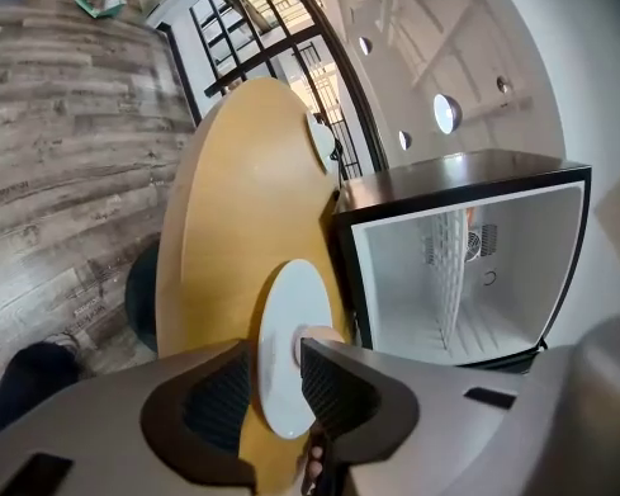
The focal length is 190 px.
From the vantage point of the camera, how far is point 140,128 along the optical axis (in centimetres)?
58.4

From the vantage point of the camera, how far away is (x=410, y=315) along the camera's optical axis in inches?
19.89

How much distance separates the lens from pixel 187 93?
0.855 meters

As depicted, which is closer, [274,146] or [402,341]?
[274,146]

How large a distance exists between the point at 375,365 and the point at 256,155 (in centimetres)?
17.2

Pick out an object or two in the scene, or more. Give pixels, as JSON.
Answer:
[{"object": "plate", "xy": [287, 308]}]

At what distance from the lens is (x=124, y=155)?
52.0 centimetres

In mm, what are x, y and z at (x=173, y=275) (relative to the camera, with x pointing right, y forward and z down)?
(-65, 77, 14)

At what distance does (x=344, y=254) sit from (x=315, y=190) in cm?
11.2

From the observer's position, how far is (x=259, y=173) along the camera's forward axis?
15.6cm

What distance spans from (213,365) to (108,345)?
760mm

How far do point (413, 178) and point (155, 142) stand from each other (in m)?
1.053

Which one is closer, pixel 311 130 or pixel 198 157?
pixel 198 157

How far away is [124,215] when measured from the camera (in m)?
0.519

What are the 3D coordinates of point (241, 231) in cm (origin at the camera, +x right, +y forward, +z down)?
(-4.6, 12.4, -1.1)

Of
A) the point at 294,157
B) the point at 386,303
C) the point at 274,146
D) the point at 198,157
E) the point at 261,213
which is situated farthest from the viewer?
the point at 386,303

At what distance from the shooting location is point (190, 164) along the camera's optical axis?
95 mm

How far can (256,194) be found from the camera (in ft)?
0.484
